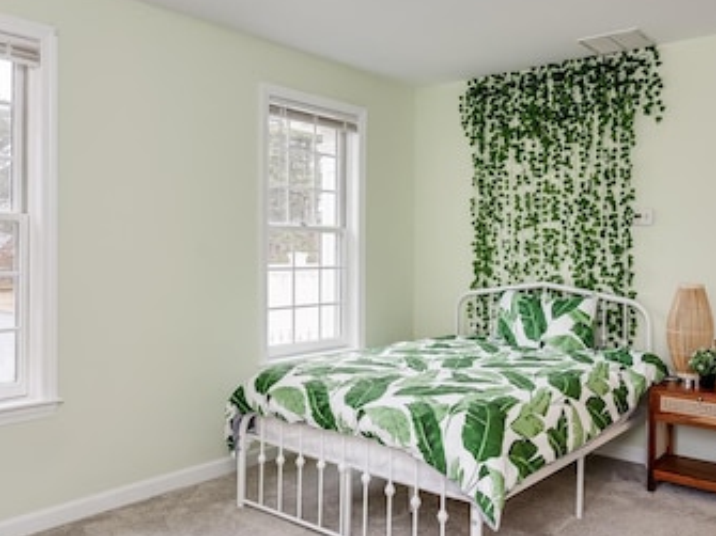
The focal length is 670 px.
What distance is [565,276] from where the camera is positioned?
445 cm

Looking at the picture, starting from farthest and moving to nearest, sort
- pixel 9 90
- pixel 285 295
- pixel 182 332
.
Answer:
pixel 285 295, pixel 182 332, pixel 9 90

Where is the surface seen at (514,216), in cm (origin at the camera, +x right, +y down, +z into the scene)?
(111, -36, 471)

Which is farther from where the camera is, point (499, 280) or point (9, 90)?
point (499, 280)

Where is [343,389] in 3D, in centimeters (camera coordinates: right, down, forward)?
(-6, 54, 301)

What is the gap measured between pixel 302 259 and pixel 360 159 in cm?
86

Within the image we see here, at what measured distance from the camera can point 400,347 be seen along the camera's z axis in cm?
415

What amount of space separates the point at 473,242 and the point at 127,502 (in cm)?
286

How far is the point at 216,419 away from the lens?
3.90 metres

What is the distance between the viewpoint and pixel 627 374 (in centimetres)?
363

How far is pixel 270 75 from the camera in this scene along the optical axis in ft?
13.6

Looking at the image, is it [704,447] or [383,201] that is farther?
[383,201]

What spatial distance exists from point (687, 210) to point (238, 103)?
2.76 m

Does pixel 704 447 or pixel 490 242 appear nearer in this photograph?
pixel 704 447

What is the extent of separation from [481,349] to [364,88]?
2.05 meters

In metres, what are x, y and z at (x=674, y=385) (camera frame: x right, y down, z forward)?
(1.75, 0.65, 3.68)

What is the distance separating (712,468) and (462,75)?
9.90 ft

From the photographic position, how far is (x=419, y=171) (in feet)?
17.3

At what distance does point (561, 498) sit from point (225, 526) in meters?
1.74

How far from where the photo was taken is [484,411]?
2595mm

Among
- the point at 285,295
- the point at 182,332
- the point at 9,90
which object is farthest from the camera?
the point at 285,295

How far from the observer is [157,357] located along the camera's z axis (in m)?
3.60

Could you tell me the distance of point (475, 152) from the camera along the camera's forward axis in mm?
4906
